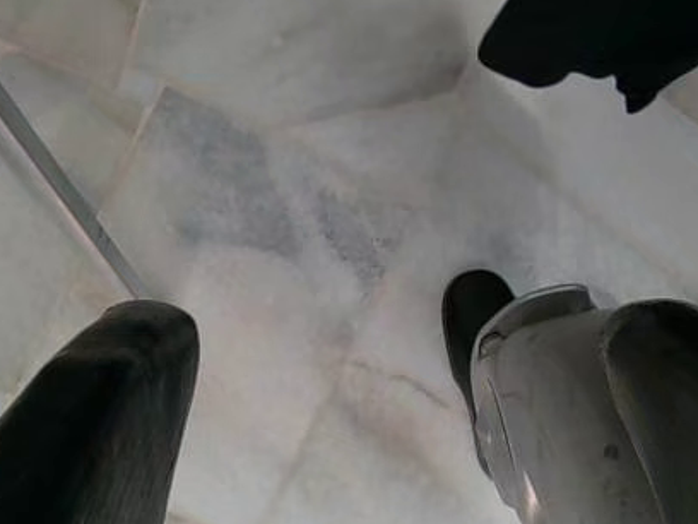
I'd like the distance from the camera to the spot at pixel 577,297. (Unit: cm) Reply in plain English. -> In this image, the depth of the spot at pixel 577,297 is roughly 33.1 cm.
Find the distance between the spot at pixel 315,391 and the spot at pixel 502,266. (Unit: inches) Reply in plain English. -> The Euclidean distance from the spot at pixel 315,391 to the spot at pixel 502,266 measures 7.9 in.
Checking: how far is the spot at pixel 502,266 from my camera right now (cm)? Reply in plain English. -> From the viewpoint of this photo, the spot at pixel 502,266 is 61.5 cm away.
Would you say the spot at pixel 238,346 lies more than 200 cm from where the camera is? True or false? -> false
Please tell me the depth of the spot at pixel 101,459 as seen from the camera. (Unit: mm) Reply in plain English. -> Along the camera's viewing axis, the spot at pixel 101,459 is 64 mm out.
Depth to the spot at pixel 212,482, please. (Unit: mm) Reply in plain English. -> The spot at pixel 212,482 appears at a camera distance of 635 mm.
